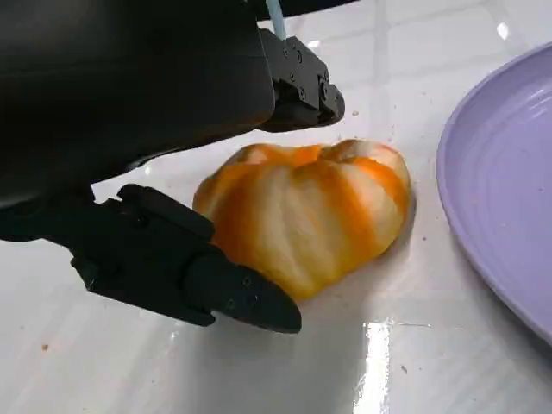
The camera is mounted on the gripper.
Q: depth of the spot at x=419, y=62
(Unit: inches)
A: 10.3 in
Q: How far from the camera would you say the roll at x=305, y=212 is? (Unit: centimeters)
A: 13.9 cm
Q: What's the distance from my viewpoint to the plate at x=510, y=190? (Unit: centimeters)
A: 15.4 cm
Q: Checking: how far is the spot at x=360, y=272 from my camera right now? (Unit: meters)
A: 0.160 m
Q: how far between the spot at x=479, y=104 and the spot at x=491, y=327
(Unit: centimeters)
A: 10.7 cm
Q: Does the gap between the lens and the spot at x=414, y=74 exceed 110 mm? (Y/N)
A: Y
